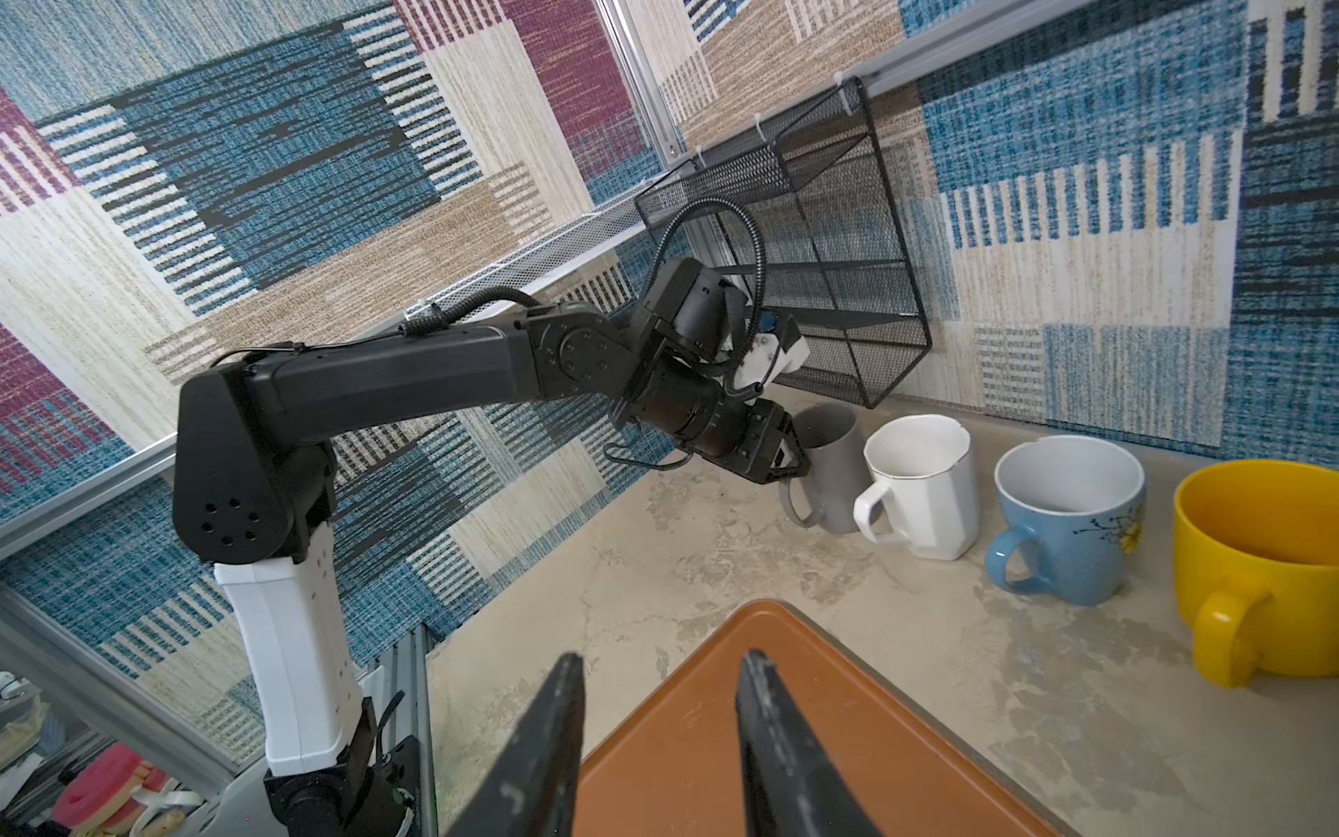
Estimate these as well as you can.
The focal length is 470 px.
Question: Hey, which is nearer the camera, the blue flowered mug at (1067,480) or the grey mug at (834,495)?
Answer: The blue flowered mug is nearer the lens.

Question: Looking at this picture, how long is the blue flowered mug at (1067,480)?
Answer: About 117 millimeters.

